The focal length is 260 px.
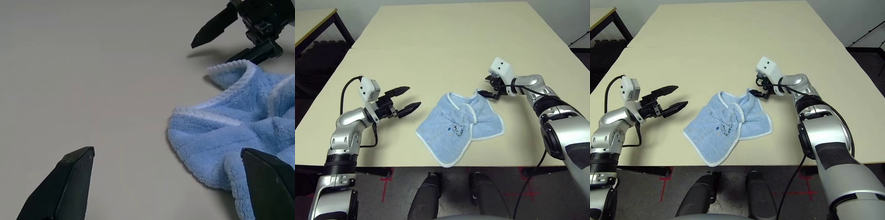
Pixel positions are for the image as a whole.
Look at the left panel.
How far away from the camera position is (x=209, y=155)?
0.714 ft

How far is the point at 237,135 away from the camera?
22.8cm

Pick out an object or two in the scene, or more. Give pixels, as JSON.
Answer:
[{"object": "towel", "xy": [288, 127]}]

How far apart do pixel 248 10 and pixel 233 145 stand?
20.4 cm

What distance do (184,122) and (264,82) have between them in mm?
106

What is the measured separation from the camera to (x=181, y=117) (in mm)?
250

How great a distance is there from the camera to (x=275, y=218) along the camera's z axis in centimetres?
8.7

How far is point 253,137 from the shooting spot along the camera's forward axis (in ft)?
0.747

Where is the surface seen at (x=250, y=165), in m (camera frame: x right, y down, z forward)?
(0.044, 0.024, 0.110)

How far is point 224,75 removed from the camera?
0.331m

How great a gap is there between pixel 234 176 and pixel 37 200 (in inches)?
5.80

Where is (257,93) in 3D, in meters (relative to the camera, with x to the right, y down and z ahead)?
(0.116, -0.018, 0.280)

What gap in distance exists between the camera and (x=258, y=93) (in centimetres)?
27.9

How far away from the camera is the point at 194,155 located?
22.3 cm
